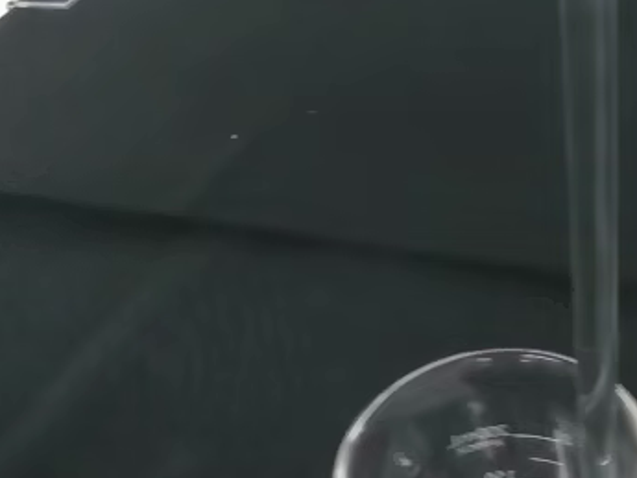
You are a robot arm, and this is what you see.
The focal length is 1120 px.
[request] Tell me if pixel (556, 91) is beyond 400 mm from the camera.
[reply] Yes.
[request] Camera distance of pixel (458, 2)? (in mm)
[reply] 606 mm.
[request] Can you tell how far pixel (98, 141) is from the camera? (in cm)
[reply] 56.8 cm.
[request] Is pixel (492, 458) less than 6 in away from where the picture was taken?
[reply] No.
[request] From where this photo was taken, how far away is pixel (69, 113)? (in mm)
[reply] 595 mm.
